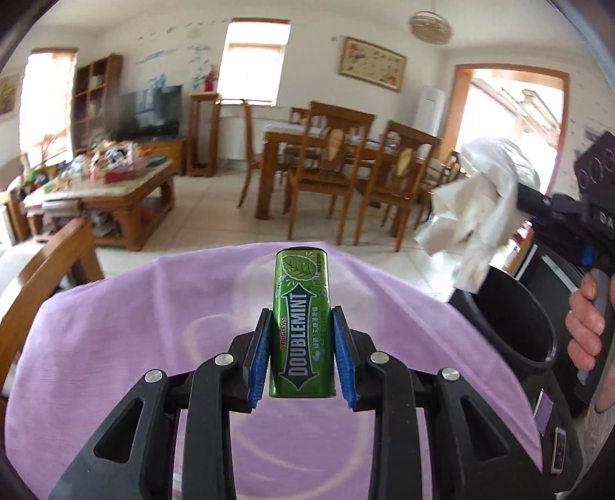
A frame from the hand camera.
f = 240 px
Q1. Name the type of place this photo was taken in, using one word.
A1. Home

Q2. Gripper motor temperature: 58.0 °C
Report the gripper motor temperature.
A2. The gripper motor temperature is 58.0 °C.

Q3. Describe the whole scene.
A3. A black gripper holds a green Doublemint container above a table covered with a purple cloth. Behind it is a bright room with wooden chairs, a dining table, a cluttered low table and a television. On the right, another gripper holds something white and crumpled near a dark bin, with a person's hand visible beside it.

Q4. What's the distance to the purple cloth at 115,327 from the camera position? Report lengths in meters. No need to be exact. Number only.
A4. 0.2

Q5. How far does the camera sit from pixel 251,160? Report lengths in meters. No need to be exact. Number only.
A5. 1.9

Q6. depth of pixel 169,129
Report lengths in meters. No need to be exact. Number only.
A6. 2.5

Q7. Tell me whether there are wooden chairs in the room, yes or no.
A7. Yes, there are.

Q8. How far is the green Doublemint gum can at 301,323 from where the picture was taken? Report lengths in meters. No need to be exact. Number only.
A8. 0.1

